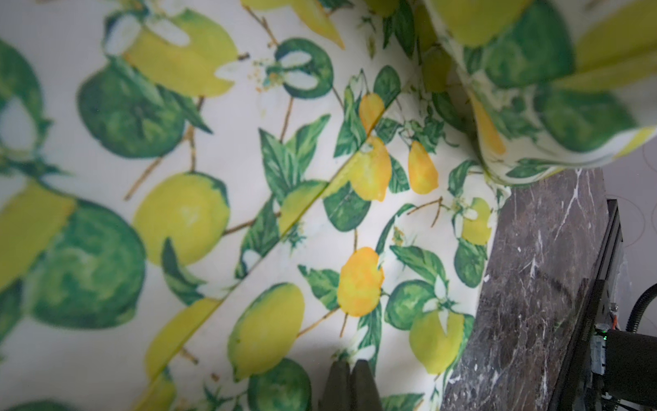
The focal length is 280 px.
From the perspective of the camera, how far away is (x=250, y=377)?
74 millimetres

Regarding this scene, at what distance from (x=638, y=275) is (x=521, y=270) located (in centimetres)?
51.4

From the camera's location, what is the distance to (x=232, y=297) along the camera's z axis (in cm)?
7.3

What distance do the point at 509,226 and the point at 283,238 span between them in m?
0.182

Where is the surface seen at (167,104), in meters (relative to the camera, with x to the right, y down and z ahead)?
(-0.037, -0.022, 0.069)

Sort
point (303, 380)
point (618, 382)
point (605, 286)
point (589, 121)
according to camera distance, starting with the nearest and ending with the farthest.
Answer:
point (589, 121) < point (303, 380) < point (618, 382) < point (605, 286)

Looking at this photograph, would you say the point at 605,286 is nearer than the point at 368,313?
No

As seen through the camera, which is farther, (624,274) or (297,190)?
(624,274)

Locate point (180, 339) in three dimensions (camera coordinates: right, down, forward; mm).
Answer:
(-34, 29, 66)

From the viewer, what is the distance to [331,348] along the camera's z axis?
0.289 ft

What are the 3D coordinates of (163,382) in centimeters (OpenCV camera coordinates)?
(-3.7, 3.7, 6.3)

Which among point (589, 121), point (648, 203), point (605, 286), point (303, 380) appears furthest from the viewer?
point (648, 203)

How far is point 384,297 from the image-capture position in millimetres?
100

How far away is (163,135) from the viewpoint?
68 mm

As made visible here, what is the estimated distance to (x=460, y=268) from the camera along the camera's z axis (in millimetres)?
115

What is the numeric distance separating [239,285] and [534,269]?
240mm

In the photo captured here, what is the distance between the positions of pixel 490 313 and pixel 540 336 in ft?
0.302

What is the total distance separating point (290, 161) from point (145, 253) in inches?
1.65

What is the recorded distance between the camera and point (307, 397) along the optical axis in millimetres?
82

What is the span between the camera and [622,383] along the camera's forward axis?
0.783 ft

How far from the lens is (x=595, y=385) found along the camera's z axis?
249 millimetres

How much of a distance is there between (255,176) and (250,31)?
0.123ft

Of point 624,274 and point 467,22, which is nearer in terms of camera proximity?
point 467,22
